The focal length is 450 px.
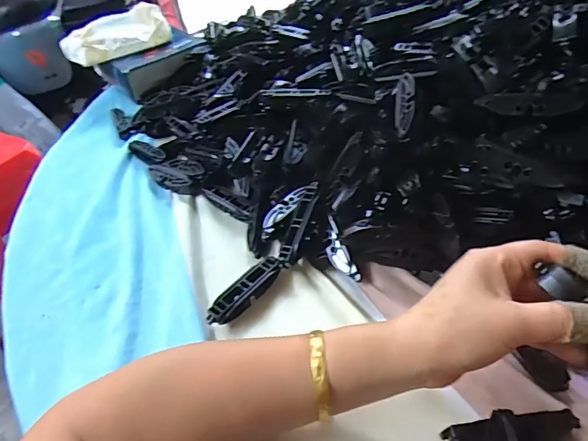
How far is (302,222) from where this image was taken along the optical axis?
0.396 meters

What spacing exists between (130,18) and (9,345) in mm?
547

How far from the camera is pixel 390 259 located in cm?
38.7

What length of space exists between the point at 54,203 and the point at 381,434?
441mm

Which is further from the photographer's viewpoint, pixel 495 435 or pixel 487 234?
pixel 487 234

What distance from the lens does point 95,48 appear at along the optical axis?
675mm

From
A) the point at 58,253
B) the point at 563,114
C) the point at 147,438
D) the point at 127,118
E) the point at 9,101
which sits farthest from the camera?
the point at 9,101

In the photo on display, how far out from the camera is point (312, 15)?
0.618 m

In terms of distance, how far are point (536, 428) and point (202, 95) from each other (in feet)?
1.704

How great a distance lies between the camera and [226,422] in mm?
249

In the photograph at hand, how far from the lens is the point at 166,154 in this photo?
1.810 ft

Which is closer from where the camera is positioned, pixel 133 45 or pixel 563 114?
pixel 563 114

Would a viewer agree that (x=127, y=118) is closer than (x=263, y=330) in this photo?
No

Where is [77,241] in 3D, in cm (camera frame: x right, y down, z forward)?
(-22.7, 2.3, 47.1)

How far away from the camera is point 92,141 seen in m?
0.628

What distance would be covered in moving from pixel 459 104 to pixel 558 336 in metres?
0.242

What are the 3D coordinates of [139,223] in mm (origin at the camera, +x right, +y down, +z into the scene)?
(-166, 3, 481)

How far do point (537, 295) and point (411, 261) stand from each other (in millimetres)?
129

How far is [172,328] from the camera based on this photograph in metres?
0.367

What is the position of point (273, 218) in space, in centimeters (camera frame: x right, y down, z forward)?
(-1.8, -0.1, 40.6)

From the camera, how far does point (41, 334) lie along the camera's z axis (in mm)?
383

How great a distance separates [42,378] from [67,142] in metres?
0.383

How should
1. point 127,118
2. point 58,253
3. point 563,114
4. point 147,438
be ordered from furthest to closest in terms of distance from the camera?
point 127,118, point 58,253, point 563,114, point 147,438
